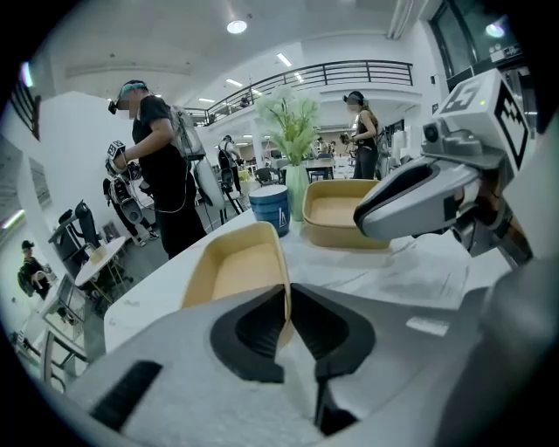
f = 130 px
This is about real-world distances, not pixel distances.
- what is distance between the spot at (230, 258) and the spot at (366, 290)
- About 20.6 centimetres.
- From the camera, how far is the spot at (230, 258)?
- Its depth is about 20.6 centimetres.
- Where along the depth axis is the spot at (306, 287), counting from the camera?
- It's 9.6 centimetres away.
